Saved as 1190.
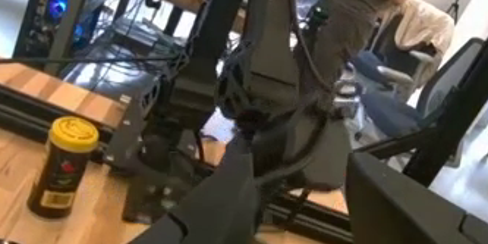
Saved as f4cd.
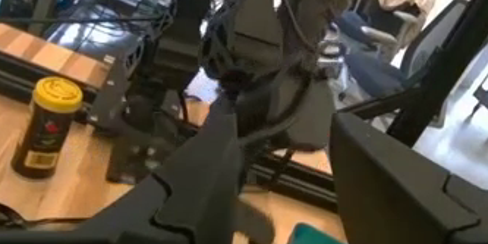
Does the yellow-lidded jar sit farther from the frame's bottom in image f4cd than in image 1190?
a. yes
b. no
a. yes
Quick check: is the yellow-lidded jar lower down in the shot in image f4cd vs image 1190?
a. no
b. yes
a. no
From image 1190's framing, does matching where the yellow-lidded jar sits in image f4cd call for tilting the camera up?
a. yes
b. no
b. no
